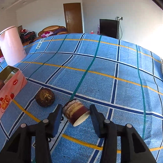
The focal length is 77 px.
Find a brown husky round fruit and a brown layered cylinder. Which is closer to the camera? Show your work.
Brown husky round fruit: pixel (45, 97), depth ≈ 12.9 cm
Brown layered cylinder: pixel (75, 111), depth ≈ 9.8 cm
Depths: 9.8 < 12.9
Closer: brown layered cylinder
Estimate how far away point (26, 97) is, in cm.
15.8
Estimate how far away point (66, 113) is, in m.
0.10
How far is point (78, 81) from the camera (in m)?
0.18
